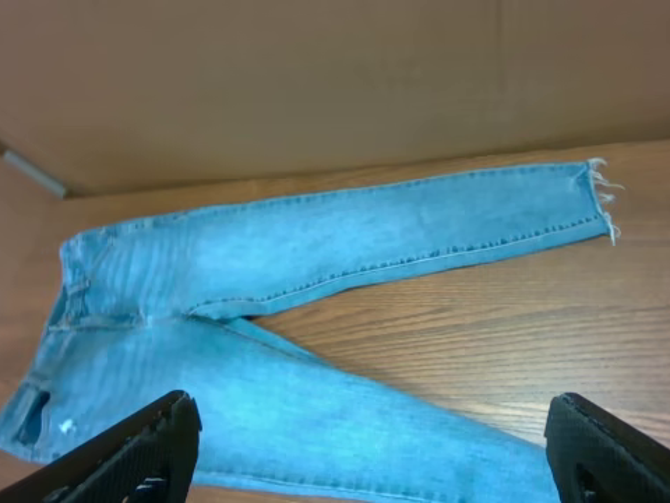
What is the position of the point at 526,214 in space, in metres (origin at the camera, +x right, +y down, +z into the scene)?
(0.268, -0.052, 0.612)

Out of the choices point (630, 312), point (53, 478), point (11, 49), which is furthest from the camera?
point (11, 49)

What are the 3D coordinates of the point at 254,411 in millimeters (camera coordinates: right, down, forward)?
(-106, 214, 617)

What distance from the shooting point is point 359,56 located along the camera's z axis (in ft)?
1.800

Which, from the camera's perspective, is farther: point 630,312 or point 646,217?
point 646,217

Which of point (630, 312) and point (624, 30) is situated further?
point (630, 312)

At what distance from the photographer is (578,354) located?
504mm

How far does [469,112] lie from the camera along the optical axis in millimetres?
612

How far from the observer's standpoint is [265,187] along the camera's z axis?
32.36 inches

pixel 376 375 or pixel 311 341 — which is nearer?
pixel 376 375

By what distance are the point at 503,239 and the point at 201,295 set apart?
0.463 metres

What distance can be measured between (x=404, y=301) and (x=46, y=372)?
57.7 centimetres

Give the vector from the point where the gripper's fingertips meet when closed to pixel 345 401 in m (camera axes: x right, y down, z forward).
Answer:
(0.007, 0.155, 0.480)

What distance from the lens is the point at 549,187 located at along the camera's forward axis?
62.1 centimetres

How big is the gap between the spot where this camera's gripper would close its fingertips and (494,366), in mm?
486

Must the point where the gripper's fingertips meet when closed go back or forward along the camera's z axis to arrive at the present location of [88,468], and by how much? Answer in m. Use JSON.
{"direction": "back", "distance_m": 0.030}

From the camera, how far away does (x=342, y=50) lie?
1.791 feet

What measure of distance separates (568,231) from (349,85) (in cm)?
34.8

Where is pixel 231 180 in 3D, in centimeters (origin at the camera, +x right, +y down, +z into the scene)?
(-19.1, -13.2, 86.2)

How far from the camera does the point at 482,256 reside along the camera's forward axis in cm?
60.5

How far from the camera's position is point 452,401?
0.530m

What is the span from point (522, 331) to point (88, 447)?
1.785 ft

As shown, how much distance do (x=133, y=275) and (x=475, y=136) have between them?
1.981 ft

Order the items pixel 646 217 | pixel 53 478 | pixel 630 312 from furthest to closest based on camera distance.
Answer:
pixel 646 217 → pixel 630 312 → pixel 53 478

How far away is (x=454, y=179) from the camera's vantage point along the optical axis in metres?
0.685

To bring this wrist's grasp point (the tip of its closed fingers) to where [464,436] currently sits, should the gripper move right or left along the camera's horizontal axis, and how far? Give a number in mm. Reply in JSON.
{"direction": "right", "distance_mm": 139}

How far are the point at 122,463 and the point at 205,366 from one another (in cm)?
63.1
